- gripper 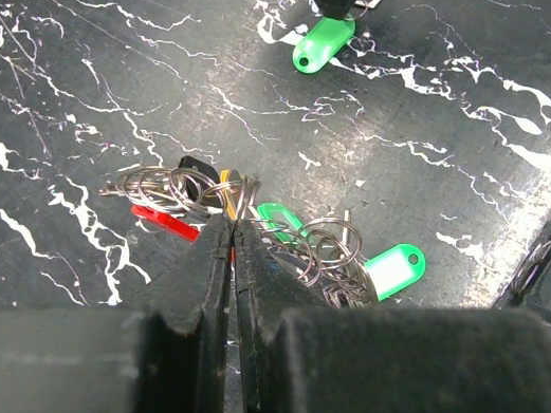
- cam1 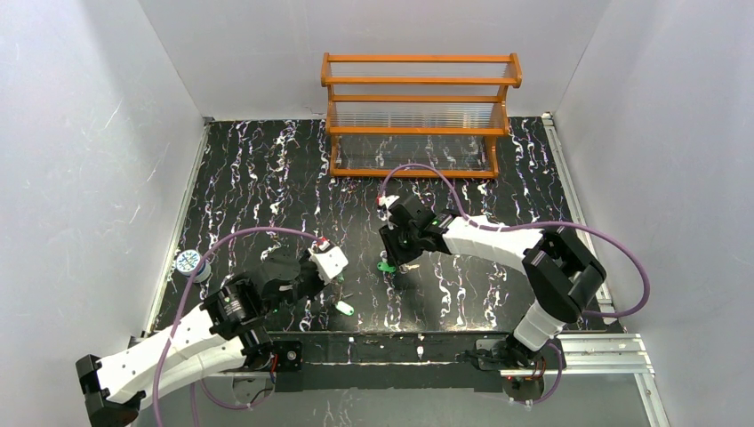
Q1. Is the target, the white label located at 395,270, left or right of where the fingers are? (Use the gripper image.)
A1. Right.

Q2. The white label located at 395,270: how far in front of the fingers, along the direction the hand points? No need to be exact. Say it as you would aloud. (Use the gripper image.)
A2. Four centimetres.

